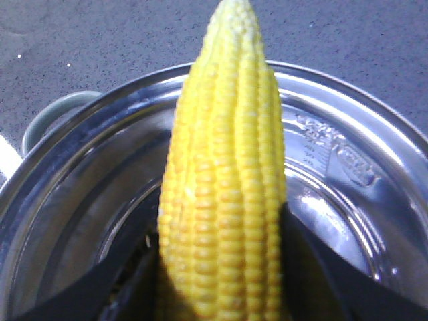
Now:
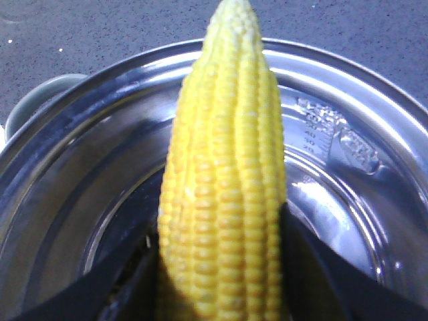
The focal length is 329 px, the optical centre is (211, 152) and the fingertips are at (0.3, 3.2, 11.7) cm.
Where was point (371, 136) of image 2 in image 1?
[366, 152]
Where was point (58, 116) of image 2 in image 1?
[74, 130]
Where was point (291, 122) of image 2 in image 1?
[292, 136]
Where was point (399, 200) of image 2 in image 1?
[395, 212]
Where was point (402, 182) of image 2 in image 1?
[397, 194]
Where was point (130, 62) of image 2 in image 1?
[141, 81]
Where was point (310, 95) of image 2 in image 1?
[309, 112]
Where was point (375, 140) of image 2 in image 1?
[370, 155]
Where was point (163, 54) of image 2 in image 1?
[171, 74]
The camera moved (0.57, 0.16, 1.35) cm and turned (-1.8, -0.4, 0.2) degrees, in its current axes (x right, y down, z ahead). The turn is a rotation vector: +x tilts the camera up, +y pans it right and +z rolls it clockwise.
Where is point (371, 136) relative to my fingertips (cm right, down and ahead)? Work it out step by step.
In image 1: (366, 152)
Lens distortion: small
Without the rotation = (366, 152) rotated by (1.8, 0.4, -0.2) degrees = (369, 141)
Shift in y = 141 - 136 = 5 px, too small to triangulate
Depth by eye ≈ 16.0 cm
Right of the camera = (x - centre x) · depth / focal length = (371 - 211) · 16.0 / 329 = 7.8 cm
Down from the camera = (y - centre y) · depth / focal length = (136 - 152) · 16.0 / 329 = -0.8 cm
From the fingertips = (right, down, depth) - fingertips = (7.8, -0.8, 16.0) - (0.3, 3.2, 11.7) = (7.5, -4.0, 4.3) cm
Between the fingers? no
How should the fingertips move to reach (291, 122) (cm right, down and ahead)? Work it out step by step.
In image 1: (292, 136)
Lens distortion: small
Without the rotation = (292, 136) rotated by (1.8, 0.4, -0.2) degrees = (295, 125)
Shift in x = 295 - 291 = 4 px, too small to triangulate
Depth by eye ≈ 18.7 cm
Right of the camera = (x - centre x) · depth / focal length = (291 - 211) · 18.7 / 329 = 4.5 cm
Down from the camera = (y - centre y) · depth / focal length = (122 - 152) · 18.7 / 329 = -1.7 cm
From the fingertips = (right, down, depth) - fingertips = (4.5, -1.7, 18.7) - (0.3, 3.2, 11.7) = (4.2, -4.9, 7.0) cm
Between the fingers? no
